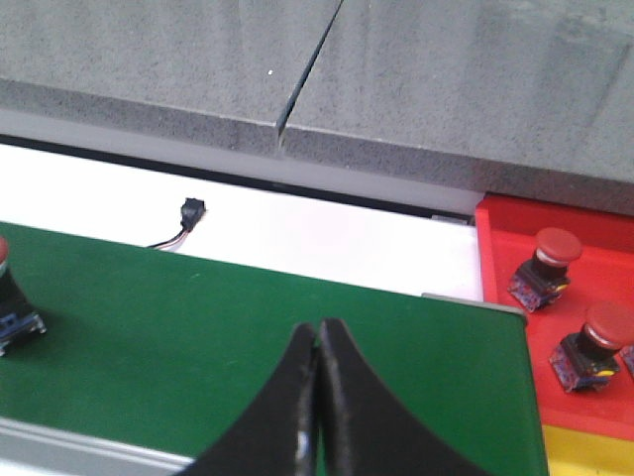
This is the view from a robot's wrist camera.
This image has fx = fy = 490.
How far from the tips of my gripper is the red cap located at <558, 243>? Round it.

Looks like 36 centimeters.

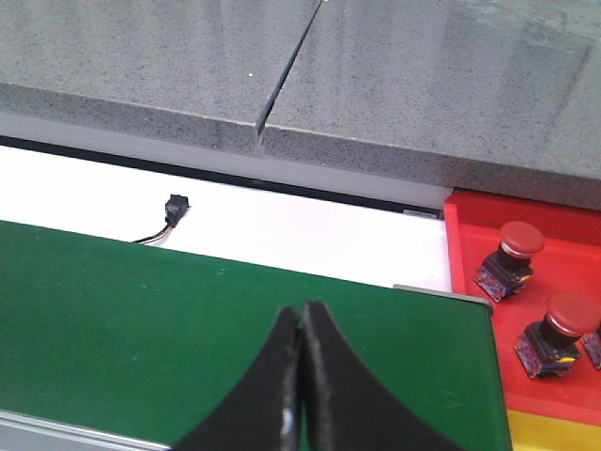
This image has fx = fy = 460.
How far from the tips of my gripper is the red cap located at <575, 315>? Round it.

Looks like 32 centimeters.

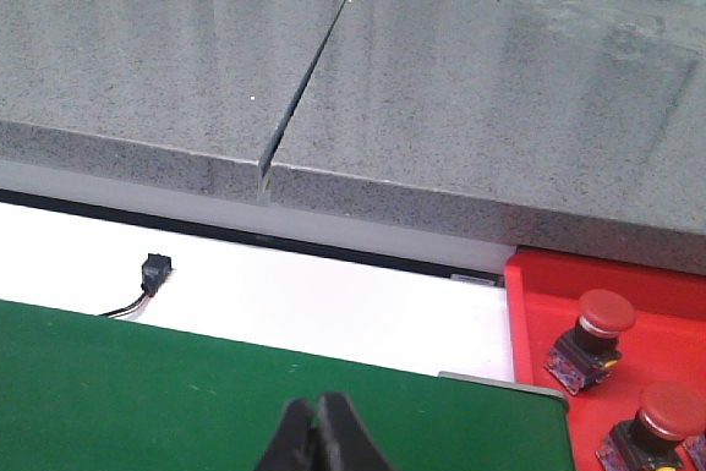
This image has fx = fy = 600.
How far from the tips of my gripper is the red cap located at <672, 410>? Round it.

Looks like 32 centimeters.

